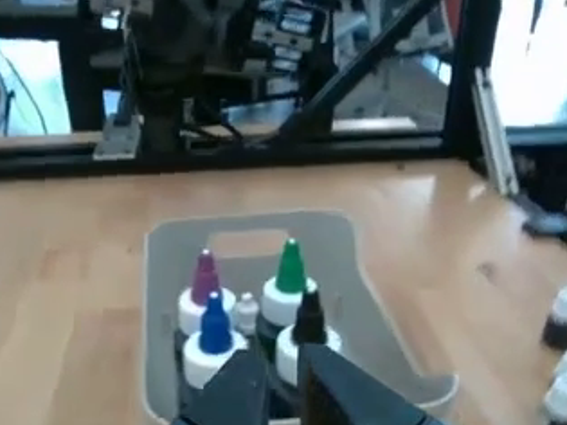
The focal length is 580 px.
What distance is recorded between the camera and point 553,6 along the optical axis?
3.873m

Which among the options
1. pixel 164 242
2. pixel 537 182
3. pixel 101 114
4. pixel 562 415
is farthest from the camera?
pixel 101 114

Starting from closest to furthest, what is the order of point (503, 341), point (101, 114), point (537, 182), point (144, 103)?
point (503, 341) < point (144, 103) < point (537, 182) < point (101, 114)

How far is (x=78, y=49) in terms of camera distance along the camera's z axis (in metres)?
1.011

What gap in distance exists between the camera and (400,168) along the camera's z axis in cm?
71.2

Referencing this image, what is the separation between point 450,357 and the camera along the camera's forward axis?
396mm

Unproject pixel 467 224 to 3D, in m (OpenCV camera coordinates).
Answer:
(0.174, 0.012, 0.582)

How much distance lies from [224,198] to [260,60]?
193 millimetres

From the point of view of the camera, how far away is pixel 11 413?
0.330 metres

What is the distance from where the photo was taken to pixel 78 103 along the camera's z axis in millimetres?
1065

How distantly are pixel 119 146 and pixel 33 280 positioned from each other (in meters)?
0.271

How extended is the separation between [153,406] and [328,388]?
17.7 cm

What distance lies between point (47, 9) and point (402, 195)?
28.60 inches

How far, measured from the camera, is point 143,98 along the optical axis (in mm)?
682

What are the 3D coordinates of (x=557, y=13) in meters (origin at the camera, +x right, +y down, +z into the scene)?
(1.664, -1.213, 3.866)

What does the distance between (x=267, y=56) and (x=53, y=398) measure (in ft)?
0.979

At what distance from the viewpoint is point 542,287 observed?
1.578 ft

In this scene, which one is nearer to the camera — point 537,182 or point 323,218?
point 323,218

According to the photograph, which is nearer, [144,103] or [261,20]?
[261,20]

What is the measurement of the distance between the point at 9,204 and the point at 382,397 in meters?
0.608

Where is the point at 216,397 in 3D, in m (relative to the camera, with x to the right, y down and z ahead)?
(-0.009, 0.025, 0.078)

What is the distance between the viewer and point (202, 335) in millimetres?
238

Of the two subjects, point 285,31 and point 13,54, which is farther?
point 13,54
